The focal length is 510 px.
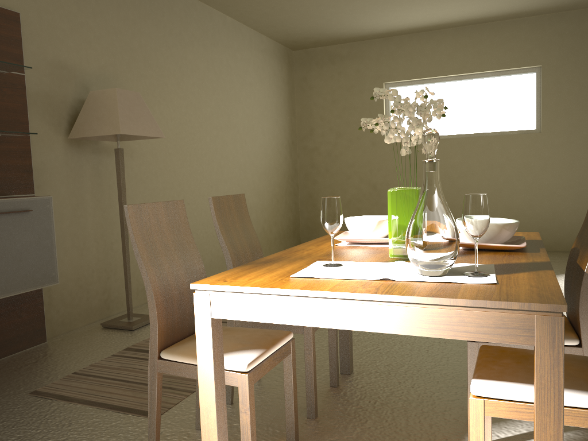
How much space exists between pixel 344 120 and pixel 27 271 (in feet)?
17.5

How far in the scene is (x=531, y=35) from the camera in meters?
6.45

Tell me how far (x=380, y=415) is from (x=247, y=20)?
514cm

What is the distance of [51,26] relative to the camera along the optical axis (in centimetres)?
368

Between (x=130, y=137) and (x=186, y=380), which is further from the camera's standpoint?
(x=130, y=137)

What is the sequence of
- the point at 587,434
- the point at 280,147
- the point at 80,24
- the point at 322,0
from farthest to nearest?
the point at 280,147 → the point at 322,0 → the point at 80,24 → the point at 587,434

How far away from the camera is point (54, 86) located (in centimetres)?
371

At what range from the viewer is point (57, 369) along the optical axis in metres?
3.06

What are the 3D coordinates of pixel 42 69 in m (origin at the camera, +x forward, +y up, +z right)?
(3.61, 1.07, -1.78)

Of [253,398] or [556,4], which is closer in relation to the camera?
[253,398]

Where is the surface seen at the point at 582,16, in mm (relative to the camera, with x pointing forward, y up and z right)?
(6212, 2483, 3520)

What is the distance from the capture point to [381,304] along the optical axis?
4.30ft

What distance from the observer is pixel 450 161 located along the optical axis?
6977 mm

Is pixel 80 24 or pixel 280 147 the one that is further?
pixel 280 147

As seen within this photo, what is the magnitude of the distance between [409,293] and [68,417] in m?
1.92

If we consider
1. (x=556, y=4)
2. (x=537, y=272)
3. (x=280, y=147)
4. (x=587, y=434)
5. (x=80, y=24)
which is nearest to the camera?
(x=537, y=272)

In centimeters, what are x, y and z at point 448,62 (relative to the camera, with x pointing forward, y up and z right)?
(687, 213, 209)

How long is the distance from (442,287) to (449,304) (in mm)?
115

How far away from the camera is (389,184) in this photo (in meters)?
7.34

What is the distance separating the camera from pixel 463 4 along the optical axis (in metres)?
5.88

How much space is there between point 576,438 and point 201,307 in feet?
5.38

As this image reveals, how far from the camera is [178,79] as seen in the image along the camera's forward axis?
5.08m

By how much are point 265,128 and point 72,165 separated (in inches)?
133
